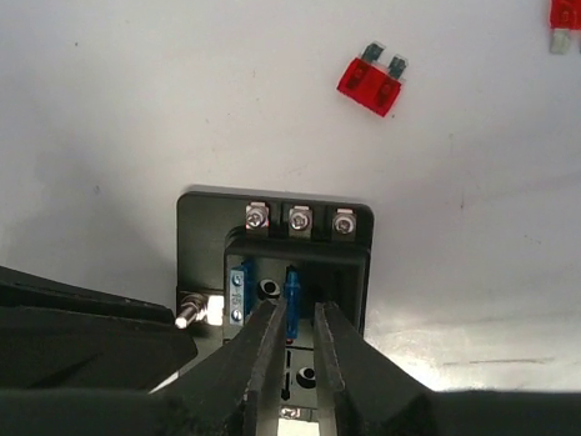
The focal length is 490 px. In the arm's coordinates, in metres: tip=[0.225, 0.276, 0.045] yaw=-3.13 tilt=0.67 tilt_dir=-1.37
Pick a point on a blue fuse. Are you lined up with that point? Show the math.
Blue fuse: pixel (292, 280)
Going straight down, the gripper lands at: (297, 296)
Error right in the image ≈ -0.002 m
Error up in the image ≈ 0.006 m
Image right, in the arm's axes = (cos(yaw), sin(yaw)) = (cos(-3.13), sin(-3.13)) = (-1.000, -0.012)
Image up, in the arm's axes = (-sin(yaw), cos(yaw)) = (0.012, -1.000)
Move = error right × image right + error up × image up = -0.002 × (-1.000, -0.012) + 0.006 × (0.012, -1.000) = (0.002, -0.006) m
New position = tip + move = (0.225, 0.276) + (0.002, -0.006) = (0.227, 0.270) m
Distance to move = √(0.002² + (-0.006)²) = 0.006 m
Lined up (within 0.02 m)? 0.006 < 0.02, so yes
